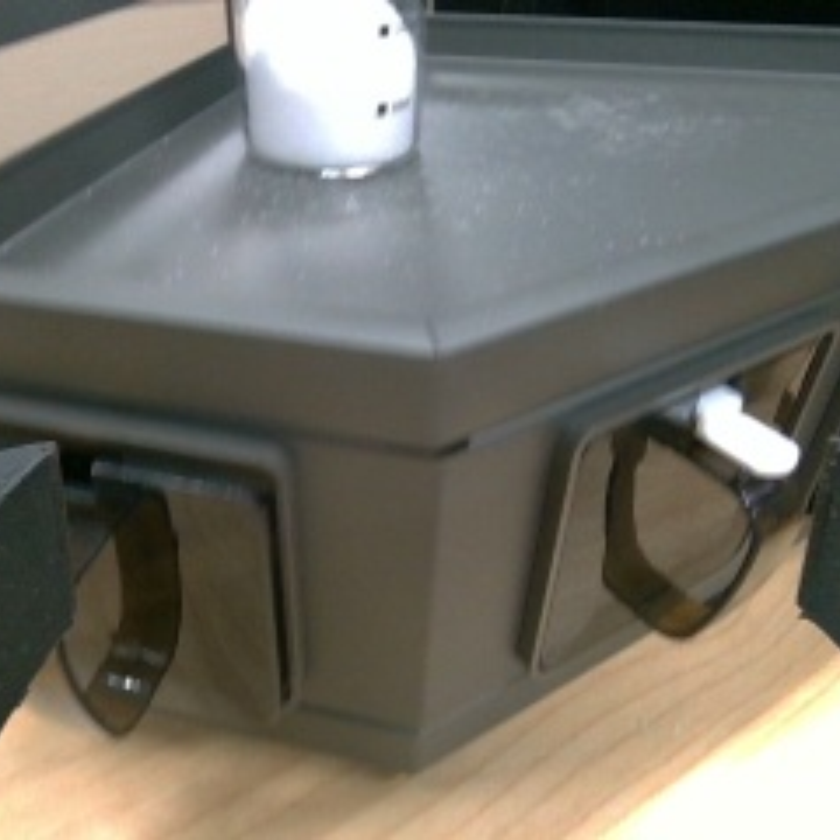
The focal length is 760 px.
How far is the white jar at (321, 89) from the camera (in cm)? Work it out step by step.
Real size ≈ 4.9 cm
Edge pixels: (246, 89), (414, 89)
Size in pixels = 414 - 246 = 168 px
Distance from the camera = focal length × real size / size in pixels = 760 × 4.9 / 168 = 22.2 cm
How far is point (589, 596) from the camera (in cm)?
16.2
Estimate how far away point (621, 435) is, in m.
0.134
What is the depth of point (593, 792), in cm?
17.6
